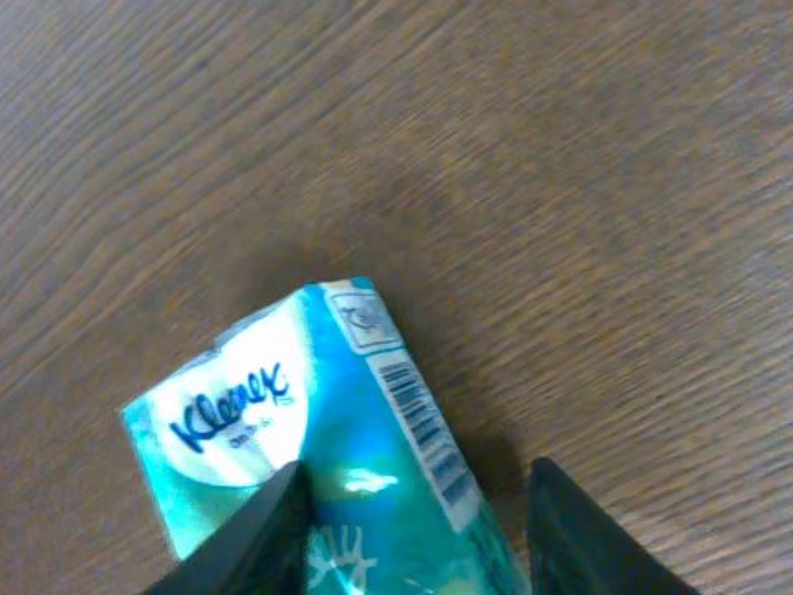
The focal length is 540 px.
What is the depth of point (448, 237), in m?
0.109
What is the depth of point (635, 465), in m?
0.096
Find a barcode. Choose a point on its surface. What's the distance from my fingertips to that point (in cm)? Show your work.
Where the fingertips would meet: at (418, 488), depth ≈ 9.5 cm
Barcode: at (402, 385), depth ≈ 9.4 cm
Forward = object depth − fingertip depth = 9.4 − 9.5 = -0.1 cm
Right of the fingertips ≈ -0.3 cm
Down from the fingertips ≈ -1.8 cm
Total distance = √(forward² + right² + down²) = √((-0.1)² + (-0.3)² + (-1.8)²) = 1.8 cm
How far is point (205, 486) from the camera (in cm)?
9.5
